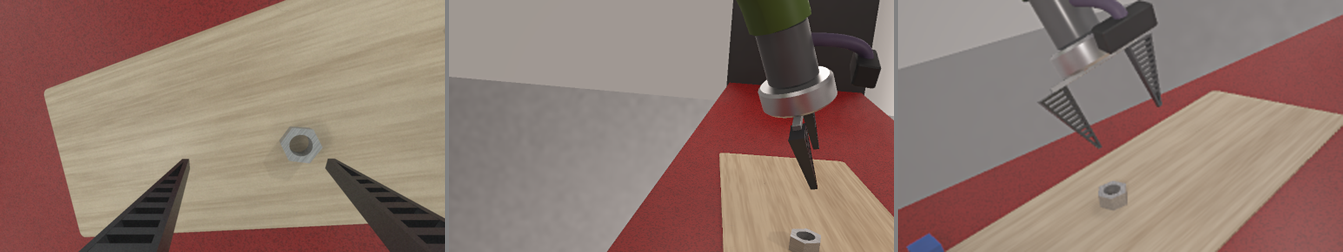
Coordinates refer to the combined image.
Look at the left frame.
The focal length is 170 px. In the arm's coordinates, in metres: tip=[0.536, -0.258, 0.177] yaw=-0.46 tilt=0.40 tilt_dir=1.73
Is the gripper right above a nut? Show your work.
Nut: at (305, 153)
Where the gripper would land: (261, 139)
Offset right in the image ≈ 0.042 m
Offset up in the image ≈ -0.010 m
Image right, in the arm's axes = (cos(yaw), sin(yaw)) = (cos(-0.46), sin(-0.46)) = (0.896, -0.444)
Image up, in the arm's axes = (-sin(yaw), cos(yaw)) = (0.444, 0.896)
Move = offset right * image right + offset up * image up = 0.042 * (0.896, -0.444) + (-0.010) * (0.444, 0.896) = (0.033, -0.028) m
Goal = tip + move = (0.536, -0.258) + (0.033, -0.028) = (0.569, -0.286) m
Distance to move = sqrt(0.033^2 + (-0.028)^2) = 0.043 m
Lined up (within 0.02 m)? 0.043 >= 0.02, so no
